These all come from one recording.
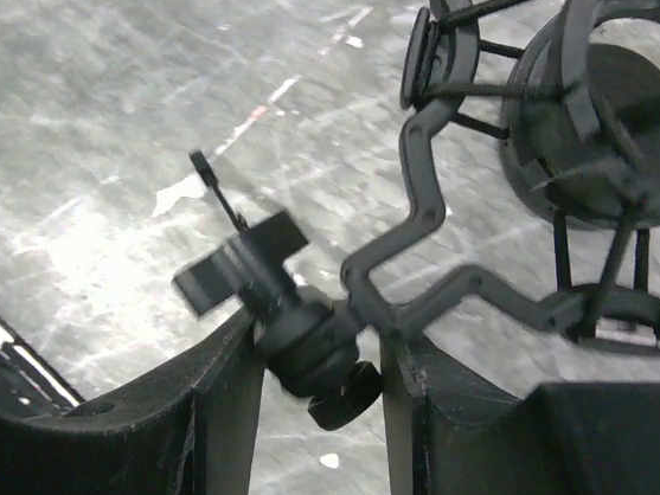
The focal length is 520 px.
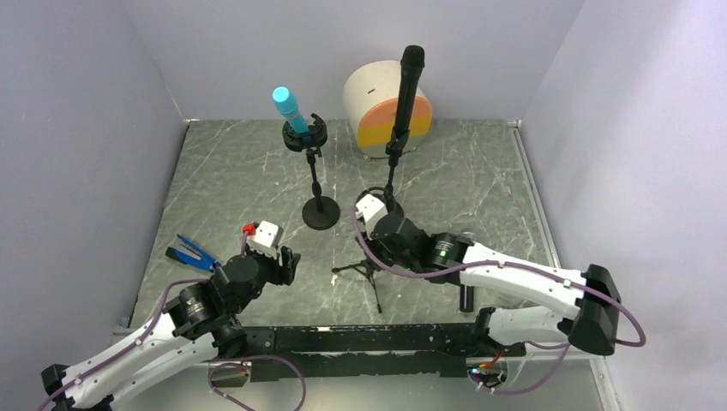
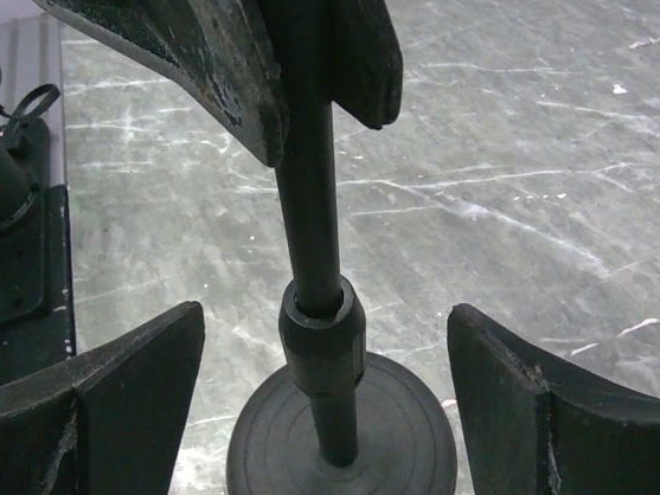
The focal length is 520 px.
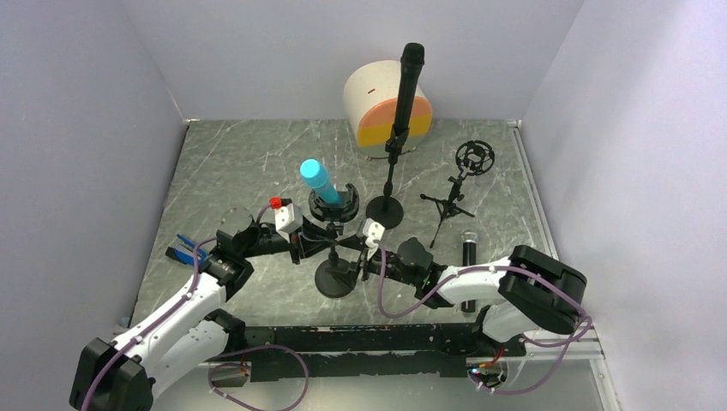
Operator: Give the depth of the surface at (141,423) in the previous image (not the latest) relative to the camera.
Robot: Roughly 4 inches.
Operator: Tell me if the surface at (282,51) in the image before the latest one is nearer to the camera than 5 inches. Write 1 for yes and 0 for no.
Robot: 1
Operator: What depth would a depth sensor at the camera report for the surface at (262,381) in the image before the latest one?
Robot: It's 11 inches away.
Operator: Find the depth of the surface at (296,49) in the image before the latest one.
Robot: Approximately 3 inches.
